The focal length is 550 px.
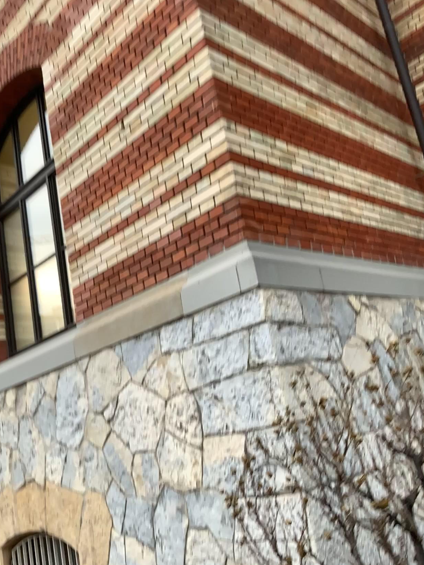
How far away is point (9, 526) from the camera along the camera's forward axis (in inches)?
182

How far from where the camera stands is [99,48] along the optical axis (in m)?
4.28

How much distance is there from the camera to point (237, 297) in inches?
118

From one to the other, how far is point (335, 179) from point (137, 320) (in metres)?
1.79

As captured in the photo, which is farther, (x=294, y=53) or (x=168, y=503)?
(x=294, y=53)

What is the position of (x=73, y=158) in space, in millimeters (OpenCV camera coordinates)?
(-1131, -1011, 4513)

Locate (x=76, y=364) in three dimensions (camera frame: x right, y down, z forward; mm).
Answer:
(-1010, 610, 4089)

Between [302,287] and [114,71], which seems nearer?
[302,287]

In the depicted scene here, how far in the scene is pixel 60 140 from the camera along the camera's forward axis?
468 centimetres

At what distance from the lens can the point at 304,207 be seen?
3648 mm

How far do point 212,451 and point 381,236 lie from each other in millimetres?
2235

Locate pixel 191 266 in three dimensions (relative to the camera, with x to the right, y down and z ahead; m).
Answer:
(-0.12, -0.10, 3.38)

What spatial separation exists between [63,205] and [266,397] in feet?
8.66

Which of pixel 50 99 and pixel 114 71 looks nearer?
pixel 114 71

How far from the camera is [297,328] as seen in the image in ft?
9.73

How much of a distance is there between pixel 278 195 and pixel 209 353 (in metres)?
1.13

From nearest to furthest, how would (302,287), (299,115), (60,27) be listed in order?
(302,287) → (299,115) → (60,27)

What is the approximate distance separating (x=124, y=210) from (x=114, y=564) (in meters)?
2.38

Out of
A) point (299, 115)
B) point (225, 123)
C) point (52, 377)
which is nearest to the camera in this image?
point (225, 123)

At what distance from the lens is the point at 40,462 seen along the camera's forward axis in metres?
4.40

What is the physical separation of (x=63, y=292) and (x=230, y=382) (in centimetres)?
210

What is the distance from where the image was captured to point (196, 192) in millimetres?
3396

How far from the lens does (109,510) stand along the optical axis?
366 centimetres
